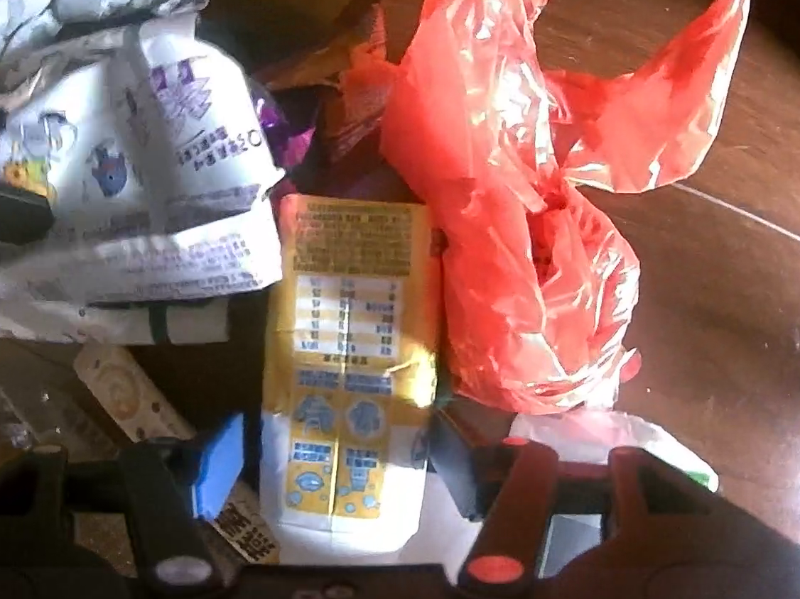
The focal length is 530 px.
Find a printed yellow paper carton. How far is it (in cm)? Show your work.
Position in the image: (354, 338)
Endpoints: (263, 375), (437, 384)
Size in the image = sqrt((437 - 263)^2 + (384 - 375)^2) = 174 px
Real size: about 5.0 cm
Depth = focal length * real size / size in the image = 530 * 5.0 / 174 = 15.2 cm
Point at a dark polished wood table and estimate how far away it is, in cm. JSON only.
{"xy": [780, 274], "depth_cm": 16.9}
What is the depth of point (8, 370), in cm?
22.0
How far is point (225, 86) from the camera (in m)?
0.121
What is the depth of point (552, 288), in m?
0.140
